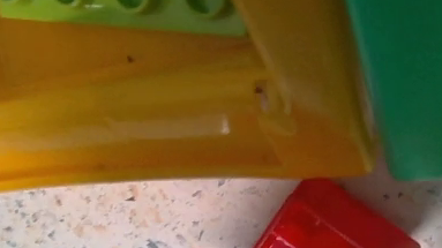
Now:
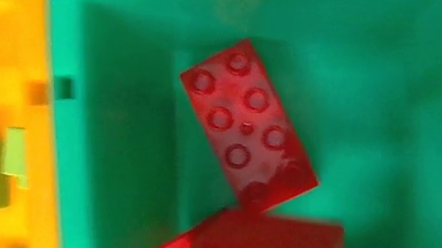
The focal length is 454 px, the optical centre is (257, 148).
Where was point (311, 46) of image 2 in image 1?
out of view
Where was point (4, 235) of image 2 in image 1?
out of view
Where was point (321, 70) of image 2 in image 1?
out of view
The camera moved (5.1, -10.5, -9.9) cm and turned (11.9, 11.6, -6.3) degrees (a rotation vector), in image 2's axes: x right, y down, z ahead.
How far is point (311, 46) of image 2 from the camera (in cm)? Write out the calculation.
In image 1: out of view, so can't triangulate
Estimated depth ~ 18.9 cm
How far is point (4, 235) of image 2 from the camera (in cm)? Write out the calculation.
In image 1: out of view, so can't triangulate
Estimated depth ~ 21.3 cm
